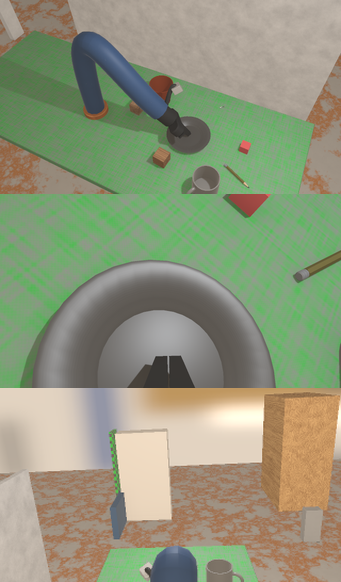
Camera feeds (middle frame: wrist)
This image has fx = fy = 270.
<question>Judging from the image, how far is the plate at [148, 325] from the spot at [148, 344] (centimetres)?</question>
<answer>1.3 centimetres.</answer>
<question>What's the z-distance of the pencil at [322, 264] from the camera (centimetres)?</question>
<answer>26.0 centimetres.</answer>
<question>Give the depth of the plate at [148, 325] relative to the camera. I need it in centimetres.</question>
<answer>18.1 centimetres.</answer>
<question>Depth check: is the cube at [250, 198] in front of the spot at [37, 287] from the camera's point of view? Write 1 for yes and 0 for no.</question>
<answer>0</answer>
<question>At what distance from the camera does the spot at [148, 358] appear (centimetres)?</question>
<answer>17.3 centimetres.</answer>
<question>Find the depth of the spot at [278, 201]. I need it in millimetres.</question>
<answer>290 millimetres.</answer>
